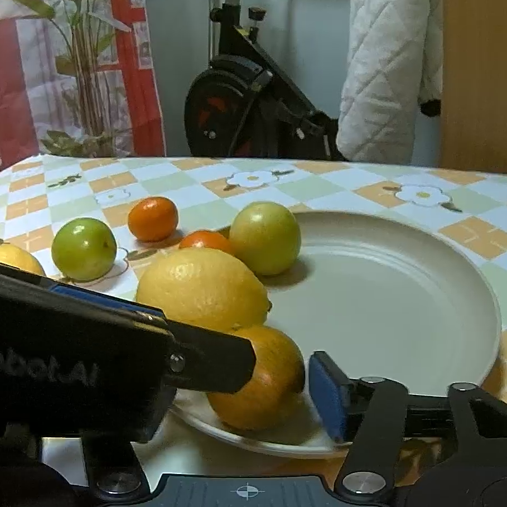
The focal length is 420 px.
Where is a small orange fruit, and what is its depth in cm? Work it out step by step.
Pixel: (154, 217)
Opposite edges: (128, 219), (178, 219)
Span in pixels = 178 - 128 = 50 px
Real span ~ 4.1 cm
Depth = focal length * real span / span in pixels = 420 * 4.1 / 50 = 34.4 cm
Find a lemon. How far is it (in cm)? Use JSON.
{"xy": [201, 287], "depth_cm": 18.5}
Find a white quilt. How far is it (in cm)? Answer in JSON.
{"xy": [396, 51], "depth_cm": 65.8}
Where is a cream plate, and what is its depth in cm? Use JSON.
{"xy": [380, 295], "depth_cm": 24.1}
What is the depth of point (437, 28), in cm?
62.4
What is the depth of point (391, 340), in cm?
20.8
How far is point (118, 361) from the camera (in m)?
0.070
